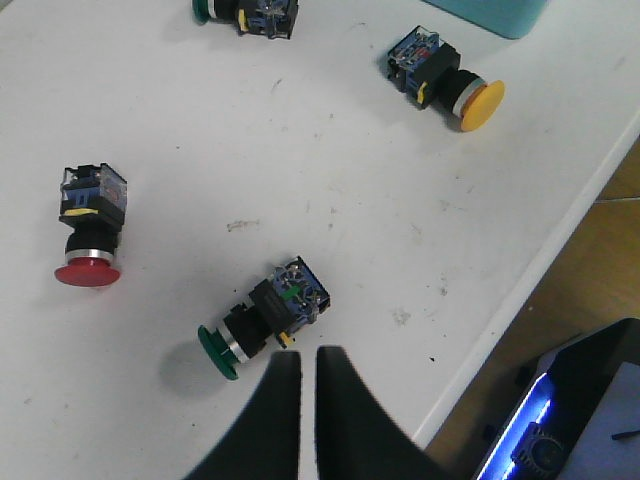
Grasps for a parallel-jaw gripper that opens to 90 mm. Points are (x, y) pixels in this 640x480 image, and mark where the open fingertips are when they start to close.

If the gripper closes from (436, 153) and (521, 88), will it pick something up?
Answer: Yes

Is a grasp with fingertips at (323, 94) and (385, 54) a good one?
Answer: No

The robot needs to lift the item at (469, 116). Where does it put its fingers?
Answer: [[407, 117], [465, 68]]

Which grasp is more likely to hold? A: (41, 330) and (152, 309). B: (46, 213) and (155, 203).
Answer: B

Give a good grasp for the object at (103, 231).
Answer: [[65, 232], [137, 224]]

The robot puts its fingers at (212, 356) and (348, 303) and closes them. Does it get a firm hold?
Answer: Yes

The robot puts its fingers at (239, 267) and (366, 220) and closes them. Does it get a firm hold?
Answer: No

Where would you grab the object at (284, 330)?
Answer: [[249, 286], [320, 345]]

